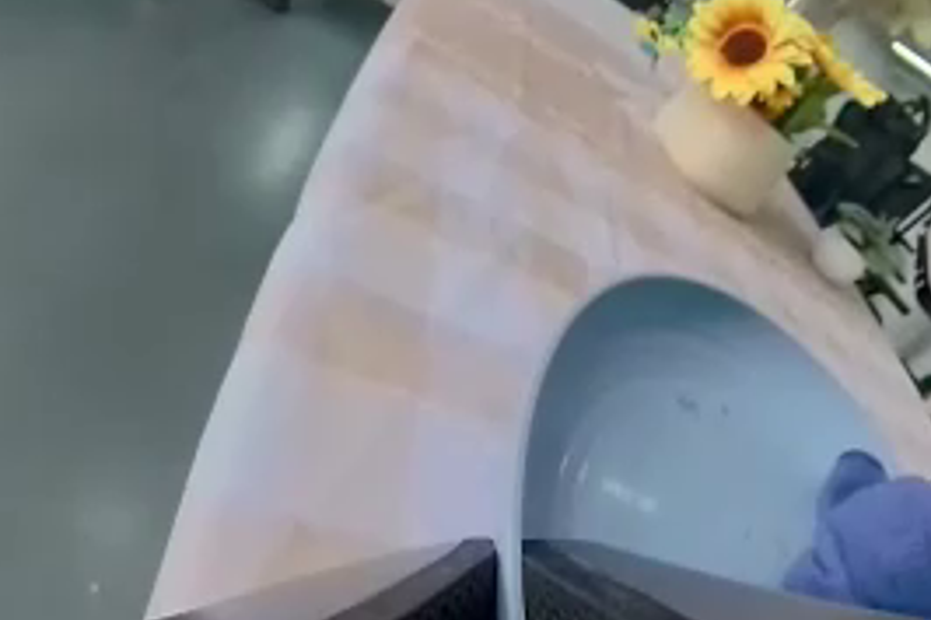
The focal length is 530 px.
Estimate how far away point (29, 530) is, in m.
0.563
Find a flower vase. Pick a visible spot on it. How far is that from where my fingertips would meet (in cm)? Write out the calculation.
Where the fingertips would meet: pixel (531, 525), depth: about 11.0 cm
Flower vase: pixel (722, 148), depth: about 40.0 cm
Forward = object depth - fingertip depth = 40.0 - 11.0 = 29.0 cm
Right of the fingertips: about 17.5 cm
Down from the fingertips: about -16.0 cm
Distance = sqrt(forward^2 + right^2 + down^2) = sqrt(29.0^2 + 17.5^2 + (-16.0)^2) = 37.5 cm
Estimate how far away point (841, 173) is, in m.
2.096
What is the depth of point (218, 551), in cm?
10.0
